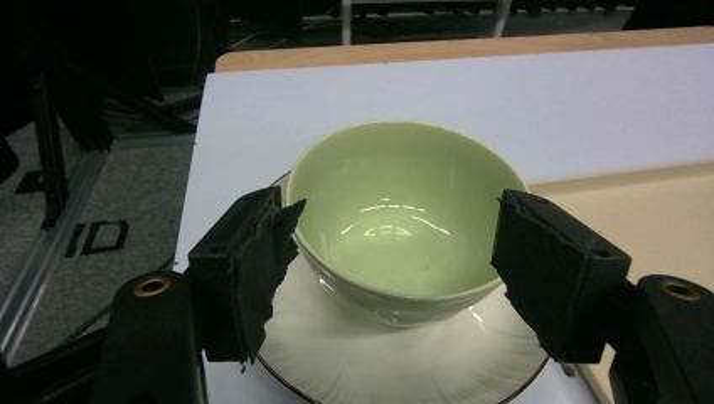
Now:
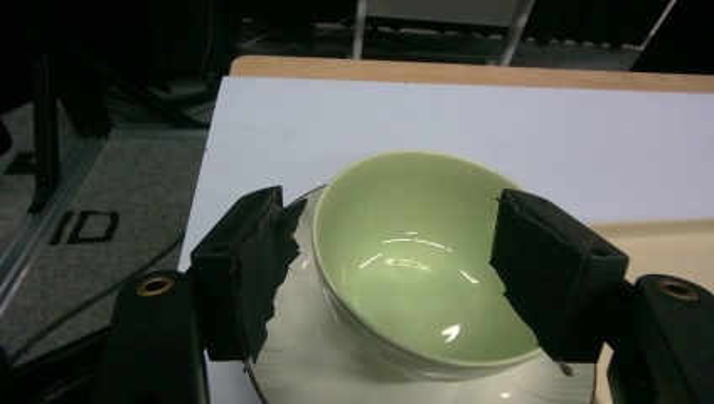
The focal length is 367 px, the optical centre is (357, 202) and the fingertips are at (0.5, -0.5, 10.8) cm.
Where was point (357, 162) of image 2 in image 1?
[328, 135]
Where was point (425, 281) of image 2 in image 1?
[406, 244]
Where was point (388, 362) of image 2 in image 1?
[377, 317]
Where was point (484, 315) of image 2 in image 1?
[458, 262]
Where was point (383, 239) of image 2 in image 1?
[361, 208]
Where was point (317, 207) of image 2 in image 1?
[289, 179]
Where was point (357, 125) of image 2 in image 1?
[339, 107]
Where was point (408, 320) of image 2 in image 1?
[392, 276]
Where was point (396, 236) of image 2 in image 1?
[375, 204]
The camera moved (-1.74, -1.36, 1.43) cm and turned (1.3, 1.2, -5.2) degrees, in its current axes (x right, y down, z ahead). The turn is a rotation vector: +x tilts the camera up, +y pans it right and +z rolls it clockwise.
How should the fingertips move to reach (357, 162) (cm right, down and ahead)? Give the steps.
Match in image 1: (328, 135)
Lens distortion: small
With the camera's turn undone = (328, 135) rotated by (-1.3, -1.2, 5.2) degrees = (326, 141)
Disparity in x = 326 - 357 = -31 px
Pixels from centre = 326 - 357 = -31 px
Depth = (focal length × move right - pixels from centre × move ahead) / disparity = (367 × (-1.74) - (-31) × 1.43) / (-31) = (-638.58 - (-44.33)) / (-31) = -594.25 / (-31) = 19.2 cm
Right of the camera = (x - centre x) × depth / focal length = (357 - 357) × 19.2 / 367 = 0.0 cm
Down from the camera = (y - centre y) × depth / focal length = (162 - 202) × 19.2 / 367 = -2.1 cm
From the fingertips = (right, down, depth) - fingertips = (0.0, -2.1, 19.2) - (0.5, -0.5, 10.8) = (-0.5, -1.6, 8.4) cm
If I closed now, would that point be between the fingertips? no
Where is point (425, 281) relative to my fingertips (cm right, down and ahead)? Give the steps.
Match in image 1: (406, 244)
Lens distortion: small
With the camera's turn undone = (406, 244) rotated by (-1.3, -1.2, 5.2) degrees = (394, 256)
Disparity in x = 394 - 425 = -31 px
Pixels from centre = 394 - 357 = 37 px
Depth = (focal length × move right - pixels from centre × move ahead) / disparity = (367 × (-1.74) - 37 × 1.43) / (-31) = (-638.58 - 52.91) / (-31) = -691.49 / (-31) = 22.3 cm
Right of the camera = (x - centre x) × depth / focal length = (425 - 357) × 22.3 / 367 = 4.1 cm
Down from the camera = (y - centre y) × depth / focal length = (281 - 202) × 22.3 / 367 = 4.8 cm
From the fingertips = (right, down, depth) - fingertips = (4.1, 4.8, 22.3) - (0.5, -0.5, 10.8) = (3.6, 5.3, 11.5) cm
If I closed now, would that point be between the fingertips? no
